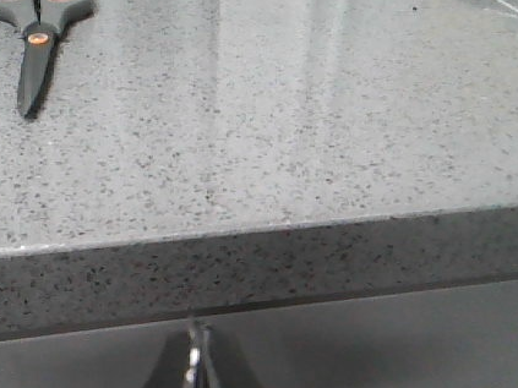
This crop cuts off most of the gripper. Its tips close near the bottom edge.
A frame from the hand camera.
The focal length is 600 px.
### find the forward offset of the scissors @ (31, 23) from the fingertips along the approach axis
Measure in inches. Number only.
10.9

### With respect to the gripper, is the scissors @ (31, 23) located on the left or on the right?
left

### Looking through the wrist camera, do I go up or down to face the scissors @ (31, 23) head-on?
up

